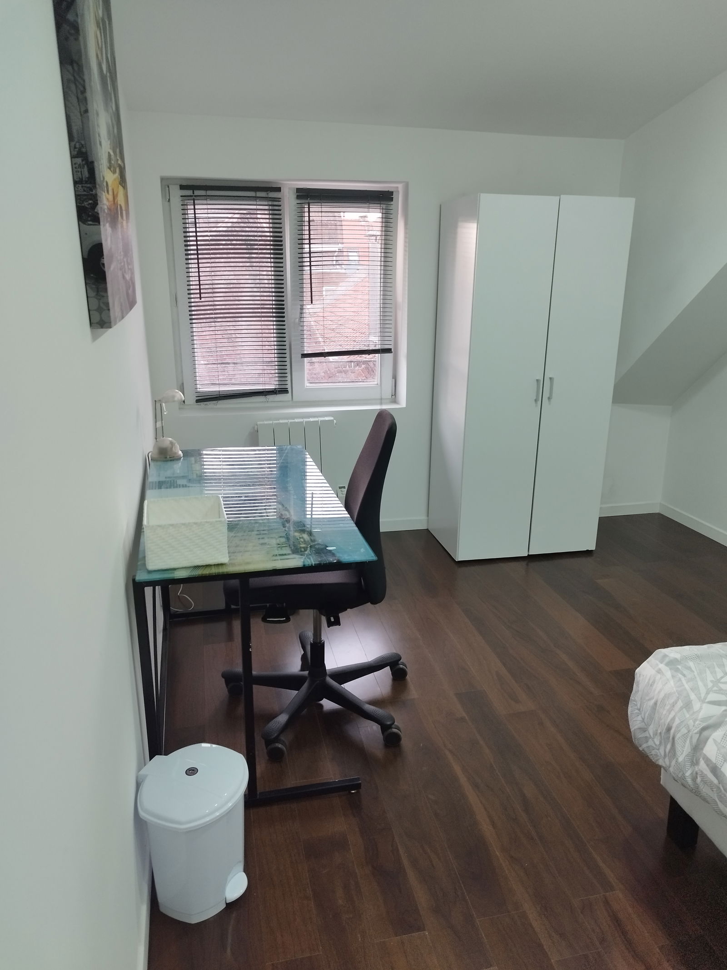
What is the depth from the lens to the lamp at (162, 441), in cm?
271.8
